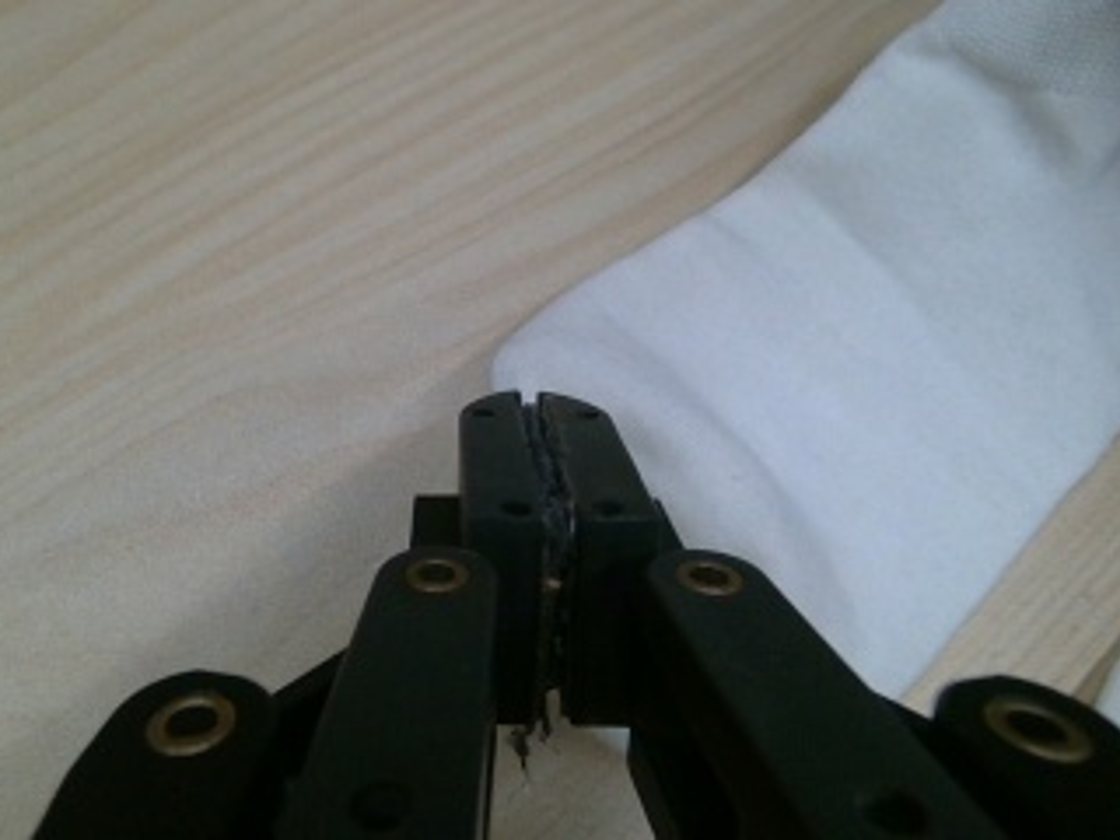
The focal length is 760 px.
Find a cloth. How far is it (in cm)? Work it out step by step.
Position in the image: (869, 358)
Edges: (780, 159), (1096, 457)
Span in the image = √((1096 − 780)² + (457 − 159)²) = 434 px
Actual span ≈ 8.2 cm
Distance = focal length × actual span / span in the image = 760 × 8.2 / 434 = 14.4 cm
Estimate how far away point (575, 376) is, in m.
0.115
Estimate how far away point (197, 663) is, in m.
0.111
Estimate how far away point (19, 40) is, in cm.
15.7
